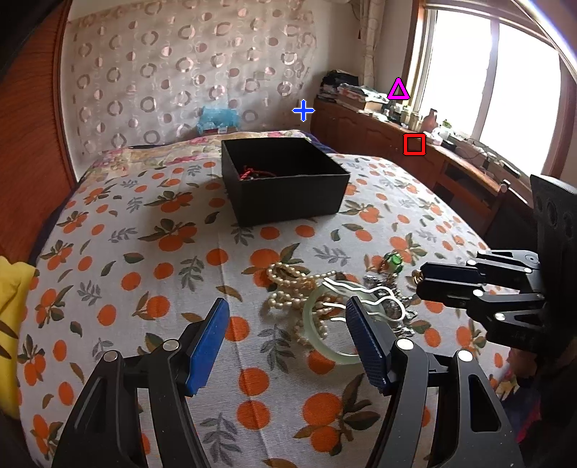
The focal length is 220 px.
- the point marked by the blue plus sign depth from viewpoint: 1.96 m
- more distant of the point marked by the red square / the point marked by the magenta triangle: The point marked by the magenta triangle
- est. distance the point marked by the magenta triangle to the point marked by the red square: 0.82 m
